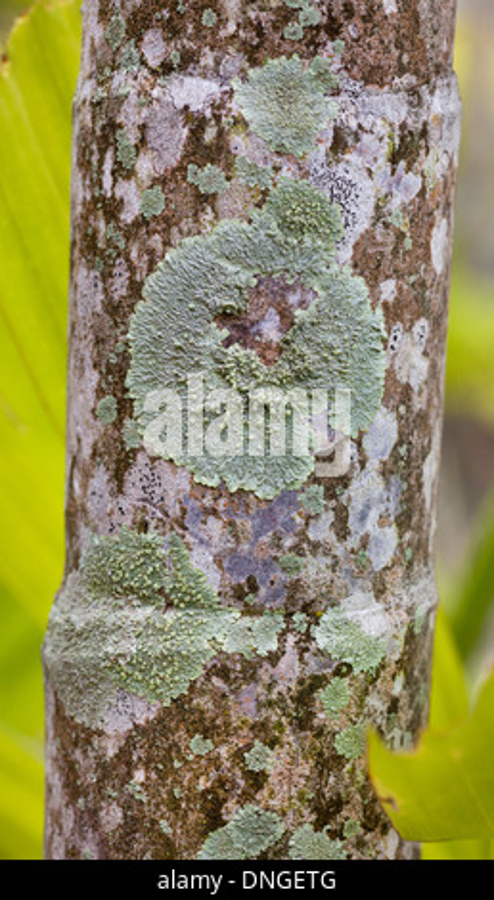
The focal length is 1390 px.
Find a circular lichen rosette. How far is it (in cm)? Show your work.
Position in the image: (236, 366)
Edge pixels: (202, 481), (313, 186)
Span in the image = sqrt((313 - 202)^2 + (481 - 186)^2) = 315 px
True span: about 8.5 cm
Distance from the camera = focal length * true span / span in the image = 1390 * 8.5 / 315 = 37.5 cm
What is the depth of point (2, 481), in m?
0.539
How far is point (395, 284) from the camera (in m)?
0.385
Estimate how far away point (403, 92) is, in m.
0.381
